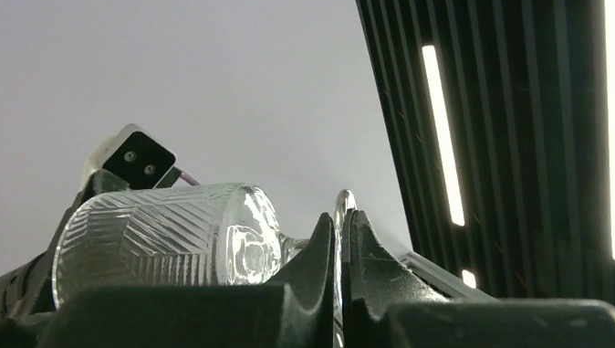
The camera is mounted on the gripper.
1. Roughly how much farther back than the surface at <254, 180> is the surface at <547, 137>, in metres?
0.91
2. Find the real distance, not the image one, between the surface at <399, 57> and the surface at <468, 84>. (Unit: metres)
0.61
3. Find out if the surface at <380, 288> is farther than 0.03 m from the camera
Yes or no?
Yes
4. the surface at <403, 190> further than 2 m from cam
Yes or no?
Yes
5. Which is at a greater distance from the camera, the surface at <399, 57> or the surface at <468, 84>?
surface at <399, 57>
